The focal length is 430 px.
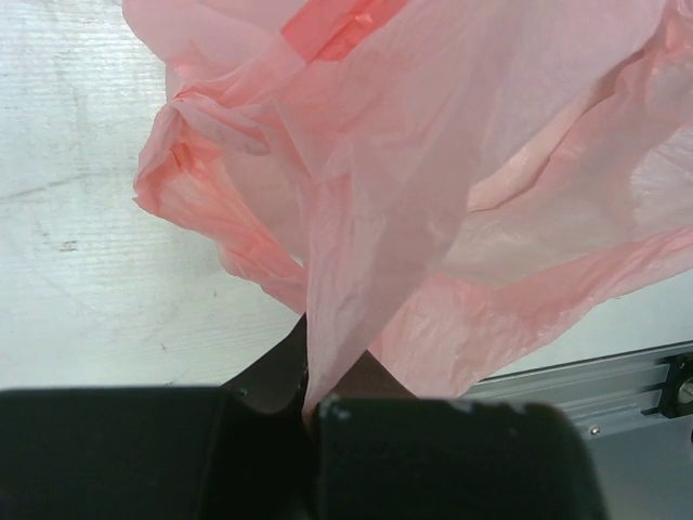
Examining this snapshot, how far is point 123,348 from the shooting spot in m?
0.261

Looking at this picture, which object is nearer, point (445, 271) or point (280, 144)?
point (280, 144)

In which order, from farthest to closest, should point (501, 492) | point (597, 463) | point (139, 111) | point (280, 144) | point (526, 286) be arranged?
point (597, 463) > point (526, 286) > point (139, 111) > point (280, 144) > point (501, 492)

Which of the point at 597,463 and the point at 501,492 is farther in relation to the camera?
the point at 597,463

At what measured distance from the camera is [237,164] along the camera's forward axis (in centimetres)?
19.2

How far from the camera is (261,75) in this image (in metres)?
0.194

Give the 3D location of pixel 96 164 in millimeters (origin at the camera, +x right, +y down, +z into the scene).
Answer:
(-132, -54, 225)

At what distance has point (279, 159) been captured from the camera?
0.613 ft

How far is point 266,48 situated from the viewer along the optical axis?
0.644ft

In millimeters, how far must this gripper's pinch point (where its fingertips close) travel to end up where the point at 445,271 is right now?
108

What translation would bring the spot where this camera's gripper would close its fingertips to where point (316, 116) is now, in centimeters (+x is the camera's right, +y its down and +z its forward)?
(-0.7, -8.2, 3.8)

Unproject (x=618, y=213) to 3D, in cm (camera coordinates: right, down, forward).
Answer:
(15.6, -2.9, 23.9)

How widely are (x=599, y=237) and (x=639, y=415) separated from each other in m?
0.279

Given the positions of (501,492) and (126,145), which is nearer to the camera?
(501,492)

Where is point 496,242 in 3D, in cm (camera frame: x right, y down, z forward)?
(8.4, -1.3, 23.4)

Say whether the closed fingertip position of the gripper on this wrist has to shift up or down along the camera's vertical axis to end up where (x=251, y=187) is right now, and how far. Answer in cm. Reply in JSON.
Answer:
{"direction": "up", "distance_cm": 5.2}

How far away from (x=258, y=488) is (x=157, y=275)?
0.742ft

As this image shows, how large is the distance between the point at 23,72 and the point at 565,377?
43.2 centimetres

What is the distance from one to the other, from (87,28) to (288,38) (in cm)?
10.0

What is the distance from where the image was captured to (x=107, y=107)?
0.713 ft

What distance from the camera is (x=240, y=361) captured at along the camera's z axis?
0.933 ft

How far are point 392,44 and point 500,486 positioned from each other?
7.77 inches

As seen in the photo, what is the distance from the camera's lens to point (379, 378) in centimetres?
8.3

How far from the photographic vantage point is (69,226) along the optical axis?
0.758 feet

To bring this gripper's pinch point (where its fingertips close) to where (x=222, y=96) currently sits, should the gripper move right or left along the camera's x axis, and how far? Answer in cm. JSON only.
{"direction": "left", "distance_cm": 5.0}

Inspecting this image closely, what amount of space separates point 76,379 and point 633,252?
1.122ft

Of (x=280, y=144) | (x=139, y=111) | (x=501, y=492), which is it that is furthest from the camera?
(x=139, y=111)
